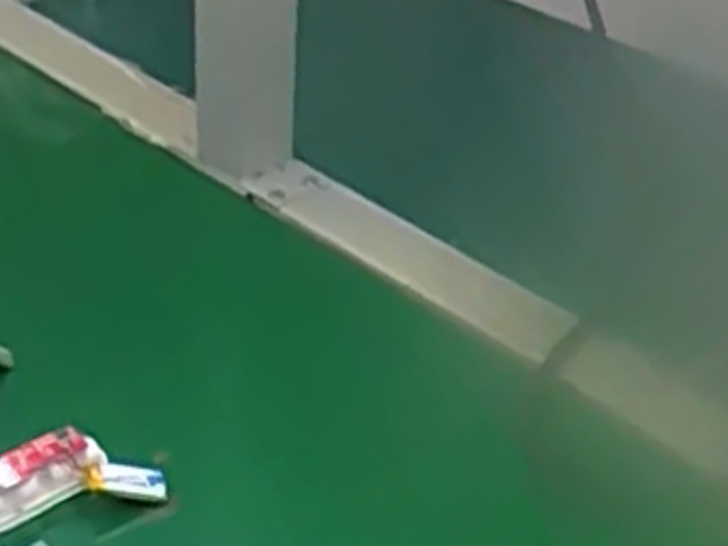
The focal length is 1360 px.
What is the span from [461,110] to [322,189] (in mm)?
214

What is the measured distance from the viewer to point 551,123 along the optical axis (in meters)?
1.004

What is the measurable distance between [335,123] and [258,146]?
120 mm

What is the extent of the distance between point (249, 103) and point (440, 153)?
224mm

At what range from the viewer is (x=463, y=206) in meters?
1.014

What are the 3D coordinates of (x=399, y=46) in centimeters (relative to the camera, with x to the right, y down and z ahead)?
(2.1, -14.3, 87.3)

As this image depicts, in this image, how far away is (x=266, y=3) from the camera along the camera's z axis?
30.15 inches

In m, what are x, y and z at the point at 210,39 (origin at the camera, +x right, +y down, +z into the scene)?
(-0.085, -0.130, 0.757)

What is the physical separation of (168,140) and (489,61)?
24.2 centimetres

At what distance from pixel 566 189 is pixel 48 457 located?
590mm

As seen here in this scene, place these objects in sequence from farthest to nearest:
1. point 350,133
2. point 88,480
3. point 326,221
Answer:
1. point 350,133
2. point 326,221
3. point 88,480

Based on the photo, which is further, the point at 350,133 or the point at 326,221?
the point at 350,133

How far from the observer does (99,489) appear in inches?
21.37

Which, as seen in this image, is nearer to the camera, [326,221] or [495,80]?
[326,221]

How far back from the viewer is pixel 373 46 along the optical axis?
0.859m

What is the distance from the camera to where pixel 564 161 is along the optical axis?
3.373 feet

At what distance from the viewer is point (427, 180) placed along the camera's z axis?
98.3cm

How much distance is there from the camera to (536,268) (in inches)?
42.47

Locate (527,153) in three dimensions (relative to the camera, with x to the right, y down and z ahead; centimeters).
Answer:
(11.7, -8.6, 100.5)

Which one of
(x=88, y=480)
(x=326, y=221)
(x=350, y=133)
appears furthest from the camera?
(x=350, y=133)

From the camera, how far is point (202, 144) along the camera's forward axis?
0.794 meters

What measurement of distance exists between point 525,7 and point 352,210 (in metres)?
0.234
